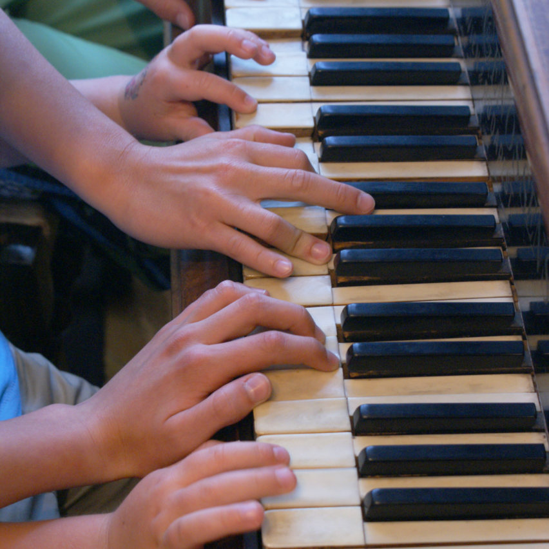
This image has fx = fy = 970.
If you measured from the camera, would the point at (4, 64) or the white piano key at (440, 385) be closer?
The white piano key at (440, 385) is the nearer one.
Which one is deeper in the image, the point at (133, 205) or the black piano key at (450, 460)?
The point at (133, 205) is the farther one.
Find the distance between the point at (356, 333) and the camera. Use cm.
It's about 49.6 cm away.
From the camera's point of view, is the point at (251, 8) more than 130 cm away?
Nope
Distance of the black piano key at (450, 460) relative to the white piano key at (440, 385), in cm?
Roughly 4.0 cm.
